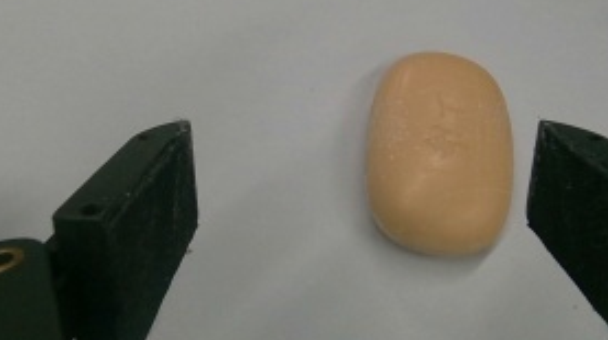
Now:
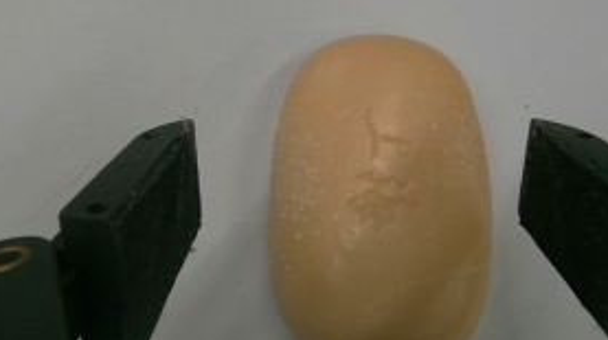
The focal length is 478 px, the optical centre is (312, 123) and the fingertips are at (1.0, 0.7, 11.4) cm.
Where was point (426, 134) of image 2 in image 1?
[475, 110]
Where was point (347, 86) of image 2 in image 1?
[424, 77]
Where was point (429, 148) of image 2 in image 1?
[476, 117]
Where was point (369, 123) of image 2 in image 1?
[439, 99]
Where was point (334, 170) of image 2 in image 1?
[416, 122]
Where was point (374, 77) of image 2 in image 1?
[441, 74]
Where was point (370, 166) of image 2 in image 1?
[439, 122]
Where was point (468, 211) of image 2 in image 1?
[499, 156]
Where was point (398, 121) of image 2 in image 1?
[457, 100]
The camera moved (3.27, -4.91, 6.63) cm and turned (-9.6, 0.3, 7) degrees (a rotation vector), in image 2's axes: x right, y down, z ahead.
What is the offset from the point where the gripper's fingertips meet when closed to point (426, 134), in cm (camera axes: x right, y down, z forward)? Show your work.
Match in image 1: (475, 110)
Lens distortion: small
With the camera's turn undone = (475, 110) rotated by (9.6, -0.3, -7) degrees = (468, 9)
Shift in y = 9 - 134 = -125 px
Pixels from centre = 9 - 123 = -114 px
Depth = (focal length * move down - pixels from centre * move ahead) / shift = (478 * (-4.91) - (-114) * 6.63) / (-125) = (-2346.98 - (-755.82)) / (-125) = -1591.16 / (-125) = 12.7 cm
Right of the camera = (x - centre x) * depth / focal length = (426 - 312) * 12.7 / 478 = 3.0 cm
Down from the camera = (y - centre y) * depth / focal length = (134 - 123) * 12.7 / 478 = 0.3 cm
Offset = (right, down, depth) - fingertips = (3.0, 0.3, 12.7) - (1.0, 0.7, 11.4) = (2.0, -0.4, 1.3) cm
Would the fingertips close on that exact spot? maybe
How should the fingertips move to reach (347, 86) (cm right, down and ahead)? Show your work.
Match in image 1: (424, 77)
Lens distortion: small
With the camera's turn undone = (424, 77) rotated by (9.6, -0.3, -7) degrees = (413, -19)
Shift in y = -19 - 86 = -105 px
Pixels from centre = -19 - 123 = -142 px
Depth = (focal length * move down - pixels from centre * move ahead) / shift = (478 * (-4.91) - (-142) * 6.63) / (-105) = (-2346.98 - (-941.46)) / (-105) = -1405.52 / (-105) = 13.4 cm
Right of the camera = (x - centre x) * depth / focal length = (347 - 312) * 13.4 / 478 = 1.0 cm
Down from the camera = (y - centre y) * depth / focal length = (86 - 123) * 13.4 / 478 = -1.0 cm
Offset = (right, down, depth) - fingertips = (1.0, -1.0, 13.4) - (1.0, 0.7, 11.4) = (0.0, -1.7, 2.0) cm
Would the fingertips close on that exact spot? no
